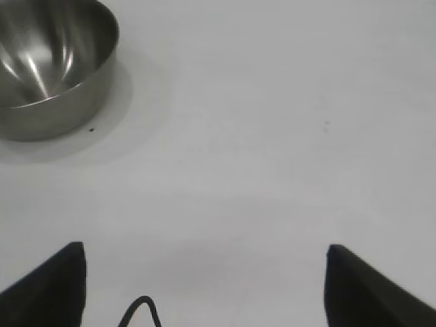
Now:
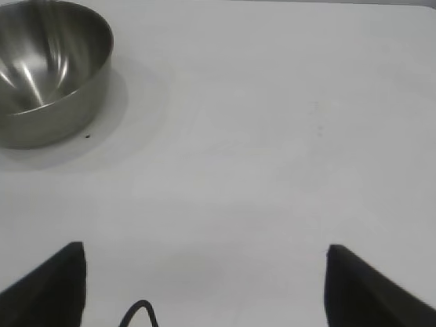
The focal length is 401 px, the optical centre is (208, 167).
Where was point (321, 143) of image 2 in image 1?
[327, 140]
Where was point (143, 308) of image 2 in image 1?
[145, 304]
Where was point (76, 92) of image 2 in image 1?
[80, 84]
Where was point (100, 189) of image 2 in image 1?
[104, 183]
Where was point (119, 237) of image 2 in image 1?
[122, 232]
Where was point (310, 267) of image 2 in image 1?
[314, 265]
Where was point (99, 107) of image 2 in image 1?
[103, 100]
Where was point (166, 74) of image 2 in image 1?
[172, 68]
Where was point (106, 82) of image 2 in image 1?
[111, 75]
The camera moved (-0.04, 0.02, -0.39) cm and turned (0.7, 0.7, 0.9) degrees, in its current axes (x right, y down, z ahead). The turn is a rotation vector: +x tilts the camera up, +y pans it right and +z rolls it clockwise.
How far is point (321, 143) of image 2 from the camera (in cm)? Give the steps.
Match in image 1: (327, 140)
Lens distortion: small
Corrected for the turn = (327, 140) rotated by (-0.7, -0.7, -0.9) degrees = (321, 143)
Disparity in x = 321 - 321 = 0 px, too small to triangulate
Depth ≈ 42.1 cm
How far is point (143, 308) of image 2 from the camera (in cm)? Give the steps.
Match in image 1: (145, 304)
Lens distortion: small
Corrected for the turn = (145, 304) rotated by (-0.7, -0.7, -0.9) degrees = (142, 311)
Disparity in y = 311 - 308 = 3 px, too small to triangulate
Depth ≈ 31.1 cm
